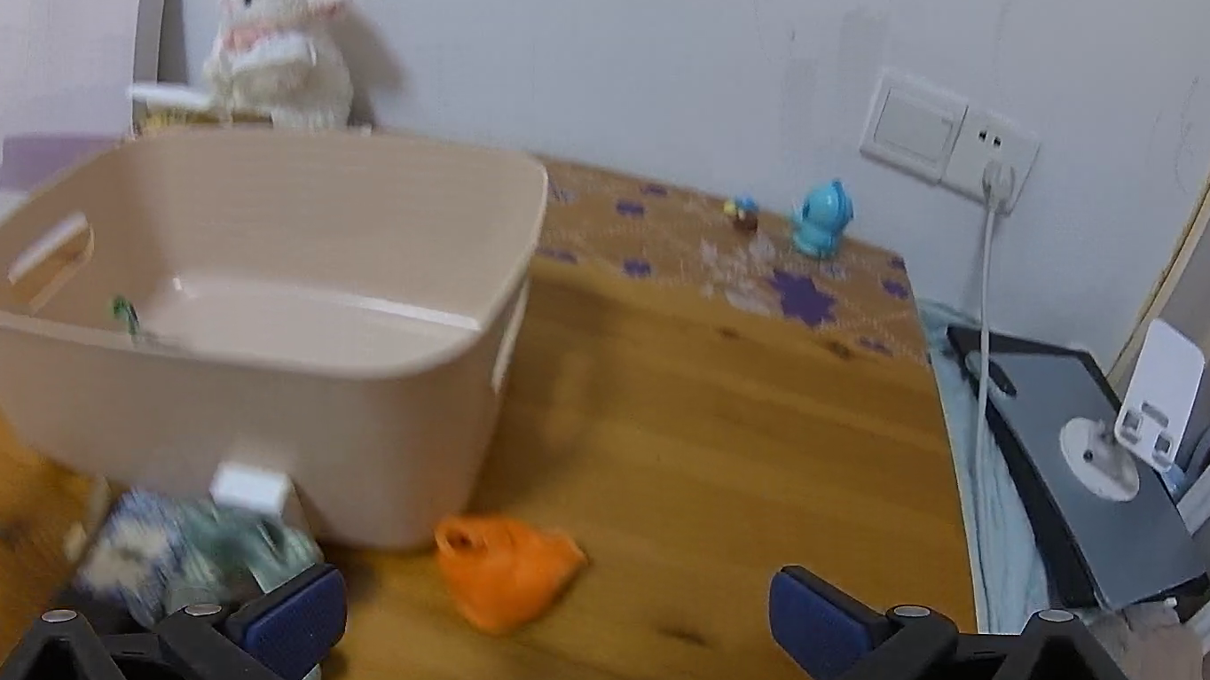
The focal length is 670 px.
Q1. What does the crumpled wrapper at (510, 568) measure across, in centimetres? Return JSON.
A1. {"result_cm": 6}

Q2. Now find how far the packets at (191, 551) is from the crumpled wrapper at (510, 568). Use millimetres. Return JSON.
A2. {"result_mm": 136}

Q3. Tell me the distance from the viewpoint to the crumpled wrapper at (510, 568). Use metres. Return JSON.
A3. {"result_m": 0.27}

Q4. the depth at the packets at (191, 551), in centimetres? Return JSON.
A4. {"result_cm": 24}

